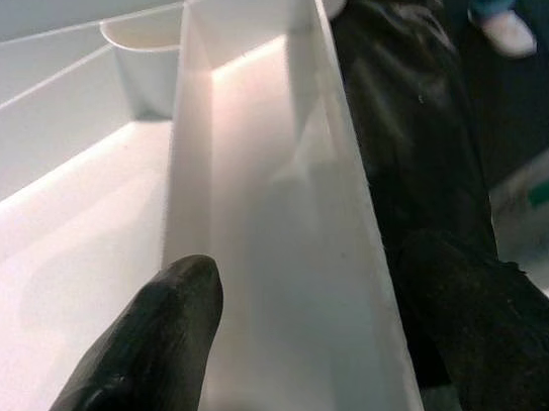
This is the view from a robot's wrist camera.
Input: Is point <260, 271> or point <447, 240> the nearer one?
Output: Point <447, 240>.
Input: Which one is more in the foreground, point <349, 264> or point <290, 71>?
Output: Point <349, 264>.
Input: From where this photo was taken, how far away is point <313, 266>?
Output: 13.0 cm.
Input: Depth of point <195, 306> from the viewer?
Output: 8.3 cm.
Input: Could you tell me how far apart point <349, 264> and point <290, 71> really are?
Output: 10.1 cm.
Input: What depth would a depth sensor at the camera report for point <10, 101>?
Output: 17.7 cm.
